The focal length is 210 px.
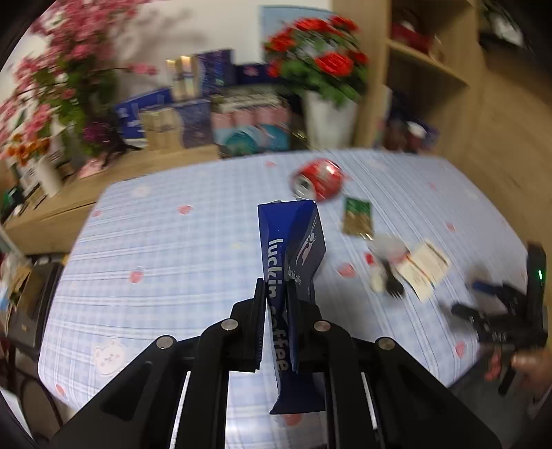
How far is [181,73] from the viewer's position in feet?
1.59

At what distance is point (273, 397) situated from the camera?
176 mm

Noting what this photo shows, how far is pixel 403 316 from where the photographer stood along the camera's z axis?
0.23m

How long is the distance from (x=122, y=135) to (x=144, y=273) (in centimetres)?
72.3

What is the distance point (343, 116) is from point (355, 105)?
58mm

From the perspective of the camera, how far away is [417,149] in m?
0.61

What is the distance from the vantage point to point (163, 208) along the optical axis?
1.283 feet

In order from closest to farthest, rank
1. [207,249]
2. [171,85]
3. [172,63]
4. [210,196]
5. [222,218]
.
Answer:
[207,249] → [222,218] → [210,196] → [172,63] → [171,85]

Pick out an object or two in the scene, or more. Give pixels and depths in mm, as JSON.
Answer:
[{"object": "blue coffee box", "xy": [293, 263], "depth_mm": 134}]

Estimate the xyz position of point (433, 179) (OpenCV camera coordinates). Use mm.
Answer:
(466, -149, 484)

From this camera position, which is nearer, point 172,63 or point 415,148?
point 172,63

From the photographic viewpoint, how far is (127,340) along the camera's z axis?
0.681 feet

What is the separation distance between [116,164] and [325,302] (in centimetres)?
85.4

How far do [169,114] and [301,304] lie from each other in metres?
0.71

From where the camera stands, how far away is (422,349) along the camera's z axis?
19.5 cm

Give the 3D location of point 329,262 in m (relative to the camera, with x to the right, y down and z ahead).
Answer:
(0.080, 0.048, 0.301)

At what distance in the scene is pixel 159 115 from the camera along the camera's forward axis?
0.55 metres

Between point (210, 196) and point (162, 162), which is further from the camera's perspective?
point (162, 162)
